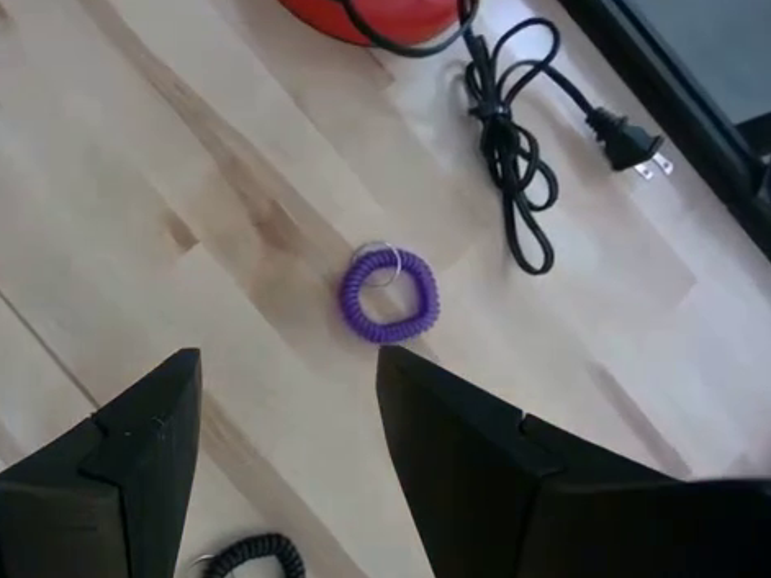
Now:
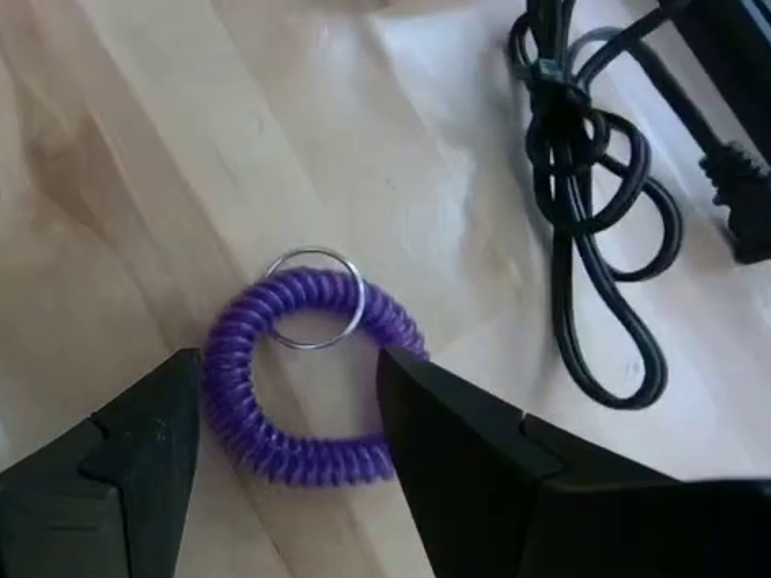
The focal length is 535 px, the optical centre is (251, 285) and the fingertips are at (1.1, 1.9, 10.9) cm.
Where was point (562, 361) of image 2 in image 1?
[512, 255]
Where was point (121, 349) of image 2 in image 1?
[321, 302]
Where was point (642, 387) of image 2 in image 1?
[544, 263]
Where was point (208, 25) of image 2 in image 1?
[305, 126]
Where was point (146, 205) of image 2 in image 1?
[309, 234]
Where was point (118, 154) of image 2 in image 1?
[290, 213]
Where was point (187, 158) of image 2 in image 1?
[319, 205]
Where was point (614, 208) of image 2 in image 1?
[526, 178]
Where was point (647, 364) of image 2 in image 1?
[545, 254]
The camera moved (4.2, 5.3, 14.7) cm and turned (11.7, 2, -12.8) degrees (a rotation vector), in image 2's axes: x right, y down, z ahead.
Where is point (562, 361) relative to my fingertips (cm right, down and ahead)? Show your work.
Same point in image 1: (512, 255)
Lens distortion: small
Without the rotation = (512, 255) rotated by (-11.7, -2, 12.8) degrees = (482, 421)
Parallax in x = 482 − 562 = -80 px
Pixels from centre = 482 − 251 = 231 px
Depth = (focal length × move right − pixels from centre × move ahead) ÷ parallax = (535 × 4.2 − 231 × 14.7) ÷ (-80) = (2247 − 3395.7) ÷ (-80) = -1148.7 ÷ (-80) = 14.4 cm
Right of the camera = (x − centre x) × depth ÷ focal length = (562 − 251) × 14.4 ÷ 535 = 8.4 cm
Down from the camera = (y − centre y) × depth ÷ focal length = (361 − 285) × 14.4 ÷ 535 = 2.0 cm
Offset = (right, down, depth) − fingertips = (8.4, 2.0, 14.4) − (1.1, 1.9, 10.9) = (7.3, 0.1, 3.5) cm
Between the fingers? no
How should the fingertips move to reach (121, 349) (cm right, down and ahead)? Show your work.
Same point in image 1: (321, 302)
Lens distortion: small
Without the rotation = (321, 302) rotated by (-11.7, -2, 12.8) degrees = (286, 426)
Parallax in x = 286 − 121 = 165 px
Pixels from centre = 286 − 251 = 35 px
Depth = (focal length × move right − pixels from centre × move ahead) ÷ parallax = (535 × 4.2 − 35 × 14.7) ÷ 165 = (2247 − 514.5) ÷ 165 = 1732.5 ÷ 165 = 10.5 cm
Right of the camera = (x − centre x) × depth ÷ focal length = (121 − 251) × 10.5 ÷ 535 = -2.6 cm
Down from the camera = (y − centre y) × depth ÷ focal length = (349 − 285) × 10.5 ÷ 535 = 1.3 cm
Offset = (right, down, depth) − fingertips = (-2.6, 1.3, 10.5) − (1.1, 1.9, 10.9) = (-3.7, -0.6, -0.4) cm
Between the fingers? maybe
